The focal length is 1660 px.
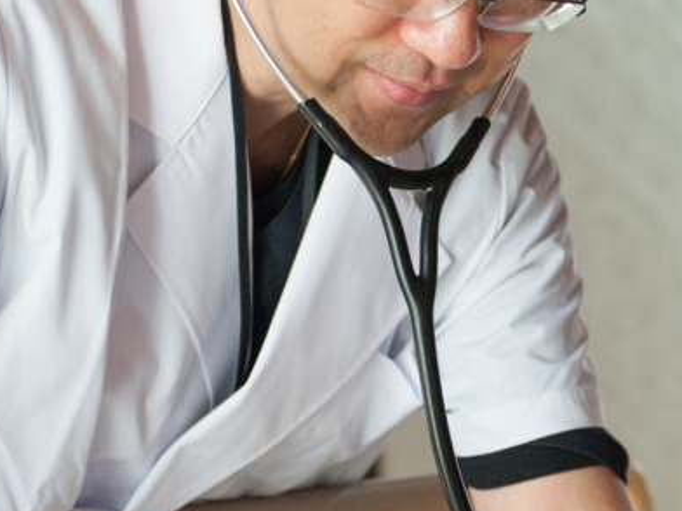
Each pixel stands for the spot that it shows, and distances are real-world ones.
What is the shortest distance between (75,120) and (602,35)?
1876 millimetres

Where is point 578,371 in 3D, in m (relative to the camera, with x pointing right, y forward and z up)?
(0.17, 1.15, -0.08)

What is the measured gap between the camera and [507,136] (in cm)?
118

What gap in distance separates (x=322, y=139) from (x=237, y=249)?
0.09 meters

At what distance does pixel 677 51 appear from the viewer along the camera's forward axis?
2.77 meters

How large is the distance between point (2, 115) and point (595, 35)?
191 cm

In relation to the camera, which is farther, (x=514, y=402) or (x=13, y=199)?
(x=514, y=402)

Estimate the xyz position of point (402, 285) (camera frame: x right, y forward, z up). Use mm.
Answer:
(38, 1003, -18)

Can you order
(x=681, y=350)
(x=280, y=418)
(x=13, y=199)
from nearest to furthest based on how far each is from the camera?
(x=13, y=199), (x=280, y=418), (x=681, y=350)

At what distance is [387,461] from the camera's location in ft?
7.49

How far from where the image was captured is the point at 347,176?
3.59ft

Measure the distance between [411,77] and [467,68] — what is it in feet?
0.11

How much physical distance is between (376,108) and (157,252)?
17 centimetres

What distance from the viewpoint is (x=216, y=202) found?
3.49 feet

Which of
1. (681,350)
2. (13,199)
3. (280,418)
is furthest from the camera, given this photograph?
(681,350)

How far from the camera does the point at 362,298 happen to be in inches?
44.5

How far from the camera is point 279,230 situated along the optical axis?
1.12 m

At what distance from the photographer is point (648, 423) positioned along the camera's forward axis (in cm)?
279

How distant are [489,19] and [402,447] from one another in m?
1.42

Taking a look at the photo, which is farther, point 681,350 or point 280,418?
point 681,350

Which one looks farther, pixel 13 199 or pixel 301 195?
pixel 301 195

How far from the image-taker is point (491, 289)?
1.16m

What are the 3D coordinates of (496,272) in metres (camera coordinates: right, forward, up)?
(0.11, 1.16, -0.01)
